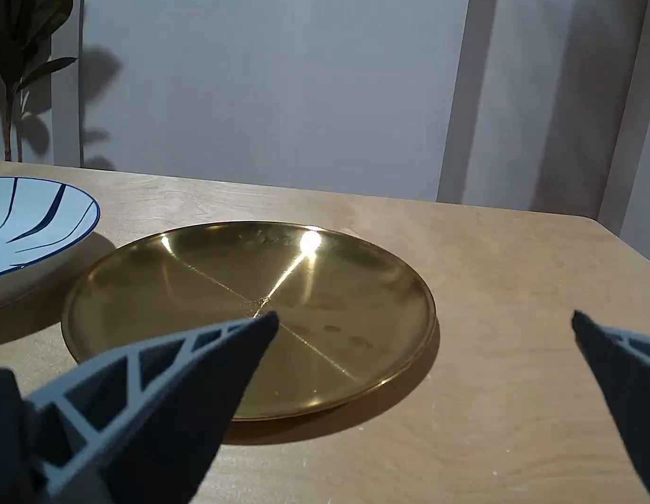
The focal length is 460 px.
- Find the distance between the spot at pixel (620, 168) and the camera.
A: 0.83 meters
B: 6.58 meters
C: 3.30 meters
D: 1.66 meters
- D: 1.66 meters
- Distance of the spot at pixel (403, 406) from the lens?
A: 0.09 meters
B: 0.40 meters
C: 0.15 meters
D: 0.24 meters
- D: 0.24 meters
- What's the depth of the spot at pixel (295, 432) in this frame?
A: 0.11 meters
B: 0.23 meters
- B: 0.23 meters
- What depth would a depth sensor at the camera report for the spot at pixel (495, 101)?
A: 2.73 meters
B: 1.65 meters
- B: 1.65 meters
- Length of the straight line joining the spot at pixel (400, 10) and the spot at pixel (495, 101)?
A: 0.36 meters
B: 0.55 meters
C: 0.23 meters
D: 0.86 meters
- B: 0.55 meters
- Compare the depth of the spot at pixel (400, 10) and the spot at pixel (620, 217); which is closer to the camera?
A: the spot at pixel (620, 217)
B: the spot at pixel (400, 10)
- B: the spot at pixel (400, 10)
